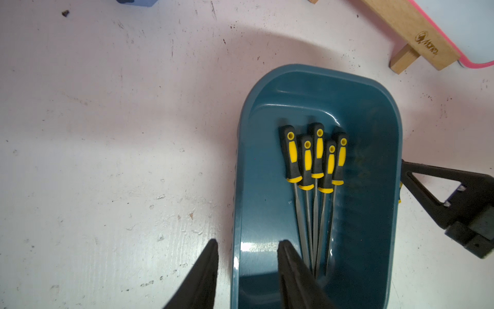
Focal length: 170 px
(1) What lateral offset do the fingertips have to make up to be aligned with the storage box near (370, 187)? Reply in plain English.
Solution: Maybe 13.5 cm right.
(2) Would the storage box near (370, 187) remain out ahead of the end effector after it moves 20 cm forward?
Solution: No.
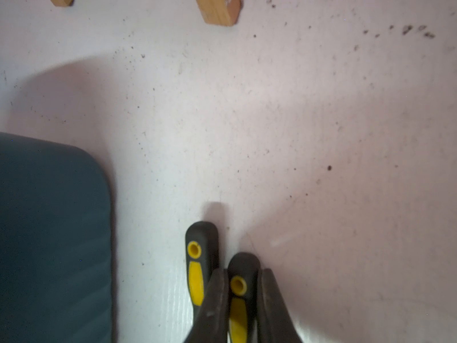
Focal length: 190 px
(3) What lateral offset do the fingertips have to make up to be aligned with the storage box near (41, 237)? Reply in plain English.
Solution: Maybe 10.5 cm left.
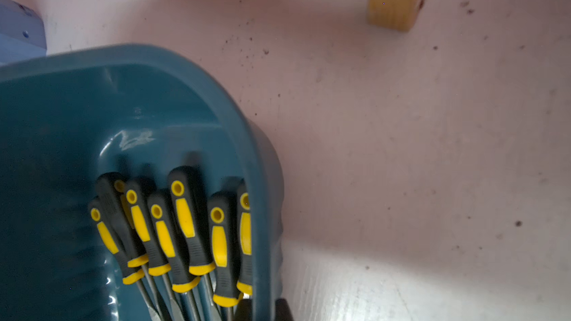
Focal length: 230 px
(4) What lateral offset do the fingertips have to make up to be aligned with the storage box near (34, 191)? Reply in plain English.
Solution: Maybe 15.7 cm left.
